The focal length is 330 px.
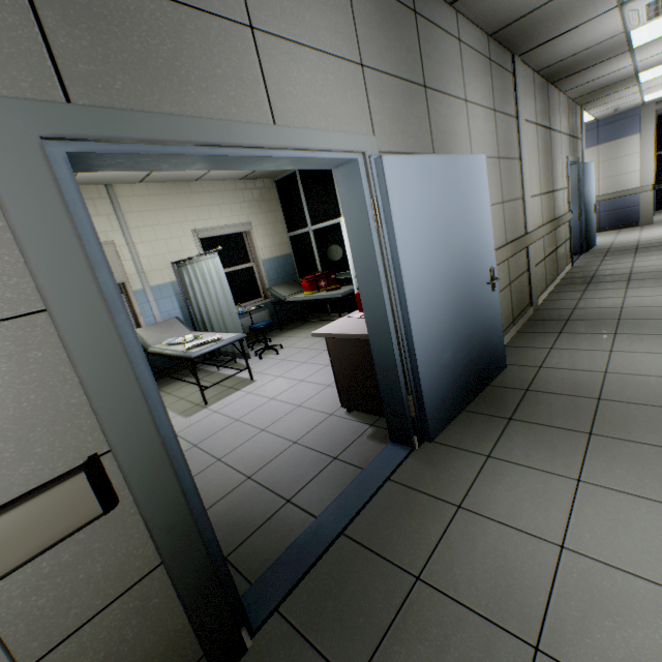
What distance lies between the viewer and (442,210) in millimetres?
2461

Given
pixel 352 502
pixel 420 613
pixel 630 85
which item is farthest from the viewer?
pixel 630 85

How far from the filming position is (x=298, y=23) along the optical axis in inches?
65.0

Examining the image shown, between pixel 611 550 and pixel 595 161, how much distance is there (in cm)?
1278

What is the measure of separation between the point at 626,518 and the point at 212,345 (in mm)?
4009

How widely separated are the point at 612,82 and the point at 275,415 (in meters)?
8.57

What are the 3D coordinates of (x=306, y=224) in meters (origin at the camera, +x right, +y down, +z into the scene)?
(-0.54, -2.37, 7.41)

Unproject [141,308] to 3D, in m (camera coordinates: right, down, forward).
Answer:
(-3.26, -0.38, 5.68)

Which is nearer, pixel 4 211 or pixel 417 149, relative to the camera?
pixel 4 211

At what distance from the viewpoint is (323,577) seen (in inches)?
67.4

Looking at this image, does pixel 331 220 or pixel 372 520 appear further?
pixel 331 220

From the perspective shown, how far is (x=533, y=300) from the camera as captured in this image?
486cm

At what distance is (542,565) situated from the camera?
153cm

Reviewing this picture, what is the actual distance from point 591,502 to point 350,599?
1.37 meters

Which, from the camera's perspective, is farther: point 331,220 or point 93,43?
point 331,220

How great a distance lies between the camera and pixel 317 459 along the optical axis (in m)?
2.67

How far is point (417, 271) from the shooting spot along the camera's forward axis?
2.29m

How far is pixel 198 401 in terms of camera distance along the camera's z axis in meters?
4.47

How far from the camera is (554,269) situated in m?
6.02

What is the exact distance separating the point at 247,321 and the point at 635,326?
6145 millimetres

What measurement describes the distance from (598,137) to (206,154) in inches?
523

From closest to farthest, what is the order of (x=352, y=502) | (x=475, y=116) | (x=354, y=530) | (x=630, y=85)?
(x=354, y=530) < (x=352, y=502) < (x=475, y=116) < (x=630, y=85)

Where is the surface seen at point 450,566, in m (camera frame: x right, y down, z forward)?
(0.59, 1.15, 1.62)
